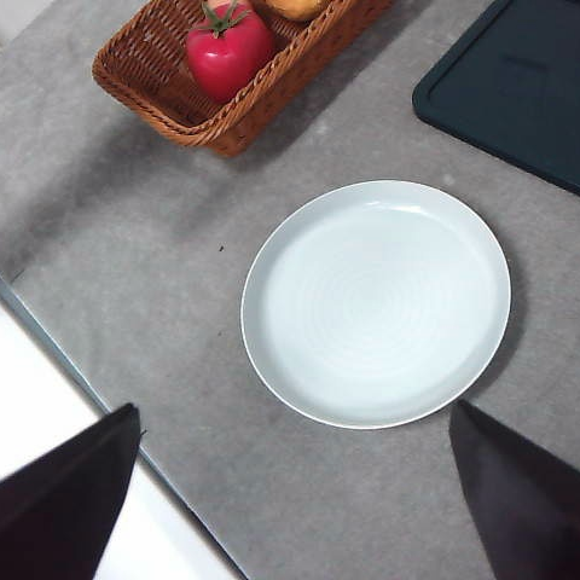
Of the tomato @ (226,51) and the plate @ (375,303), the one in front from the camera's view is the plate.
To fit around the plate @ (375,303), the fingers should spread 0.185 metres.
